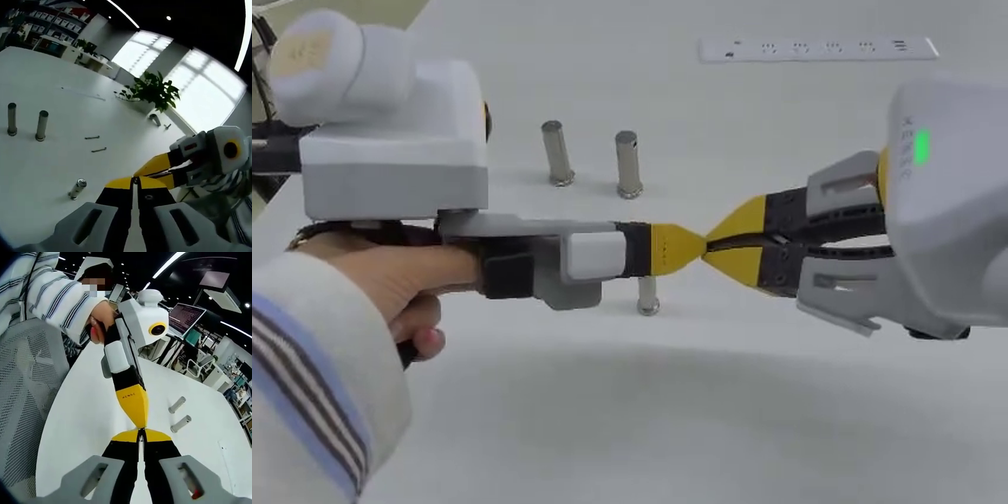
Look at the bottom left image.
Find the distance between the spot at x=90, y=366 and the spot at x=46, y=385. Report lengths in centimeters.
15.9
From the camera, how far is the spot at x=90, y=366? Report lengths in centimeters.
34.9
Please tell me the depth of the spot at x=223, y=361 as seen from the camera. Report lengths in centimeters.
385.4
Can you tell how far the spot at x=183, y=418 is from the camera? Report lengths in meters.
0.245
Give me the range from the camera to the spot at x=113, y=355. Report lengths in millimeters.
111
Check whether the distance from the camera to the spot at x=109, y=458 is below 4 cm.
nope
